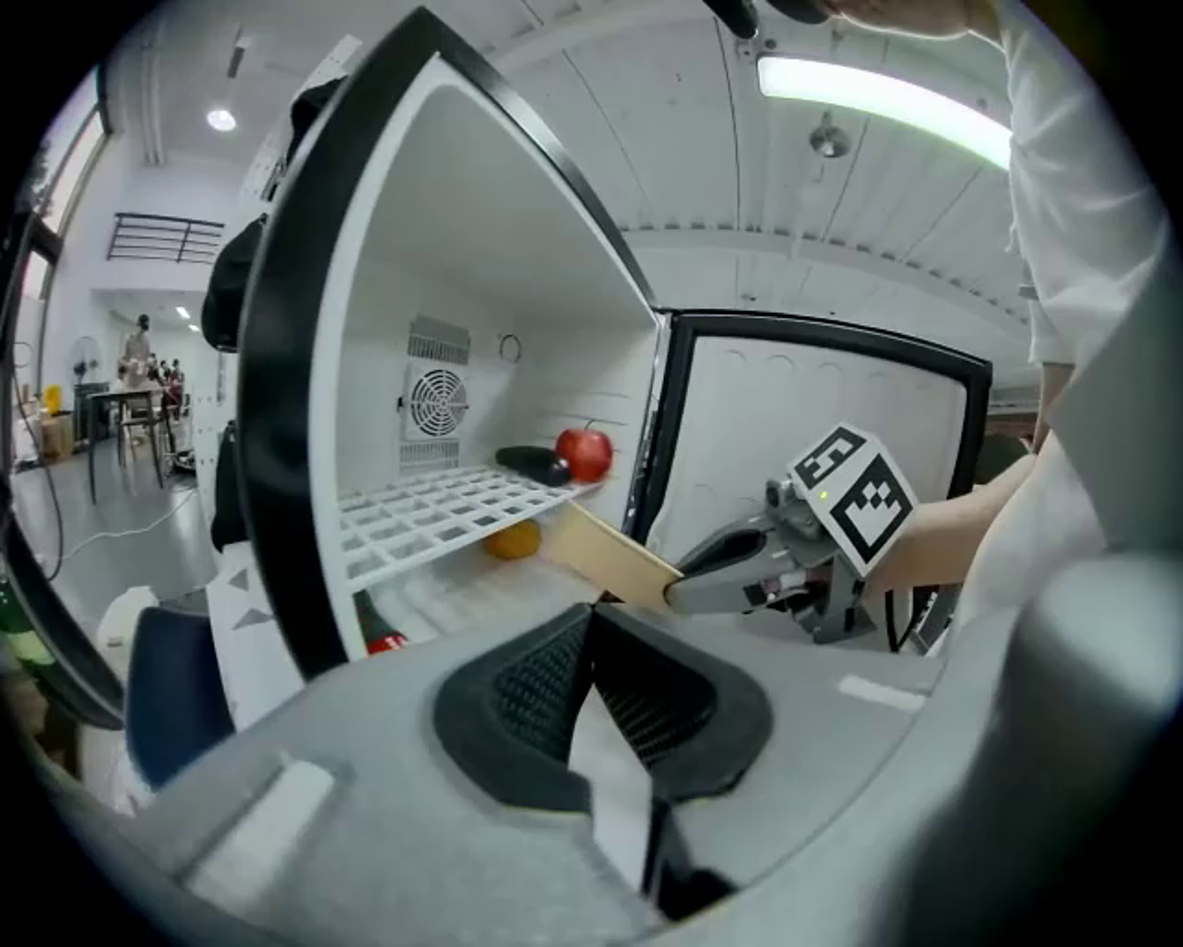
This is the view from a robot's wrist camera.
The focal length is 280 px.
Question: What does the red apple at x=585, y=448 measure across (cm)?
Answer: 6.8

Question: Please tell me the depth of the red apple at x=585, y=448 as seen from the camera. Report lengths in cm.
Answer: 35.1

